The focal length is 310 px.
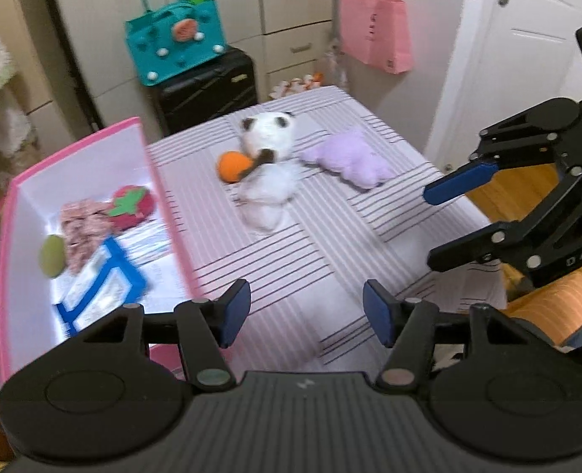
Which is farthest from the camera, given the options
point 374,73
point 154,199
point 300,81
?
point 300,81

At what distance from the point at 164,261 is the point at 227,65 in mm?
786

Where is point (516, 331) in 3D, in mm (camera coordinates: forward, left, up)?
(72, -65, -29)

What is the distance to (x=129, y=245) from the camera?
35.5cm

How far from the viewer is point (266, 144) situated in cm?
38.0

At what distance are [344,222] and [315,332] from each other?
138 mm

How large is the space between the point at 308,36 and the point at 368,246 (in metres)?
1.18

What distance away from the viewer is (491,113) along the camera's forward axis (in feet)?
3.25

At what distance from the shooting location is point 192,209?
38.9 cm

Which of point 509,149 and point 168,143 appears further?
point 168,143

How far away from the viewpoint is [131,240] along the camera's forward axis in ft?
1.17

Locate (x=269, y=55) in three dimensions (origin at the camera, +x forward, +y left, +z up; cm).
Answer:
(113.6, 9.6, 73.9)

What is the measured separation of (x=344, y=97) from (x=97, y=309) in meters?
0.51

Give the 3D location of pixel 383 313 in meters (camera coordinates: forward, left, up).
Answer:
(0.118, -0.036, -0.031)

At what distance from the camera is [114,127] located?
328 mm

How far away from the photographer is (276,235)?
1.193 ft

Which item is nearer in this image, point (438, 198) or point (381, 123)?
point (438, 198)

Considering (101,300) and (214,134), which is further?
(214,134)

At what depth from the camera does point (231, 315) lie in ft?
0.39

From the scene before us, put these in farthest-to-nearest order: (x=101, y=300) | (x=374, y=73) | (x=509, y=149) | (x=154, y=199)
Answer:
(x=374, y=73), (x=154, y=199), (x=101, y=300), (x=509, y=149)

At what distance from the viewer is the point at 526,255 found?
0.400ft

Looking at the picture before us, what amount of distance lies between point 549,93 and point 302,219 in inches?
60.50

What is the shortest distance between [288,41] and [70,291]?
1.23 m
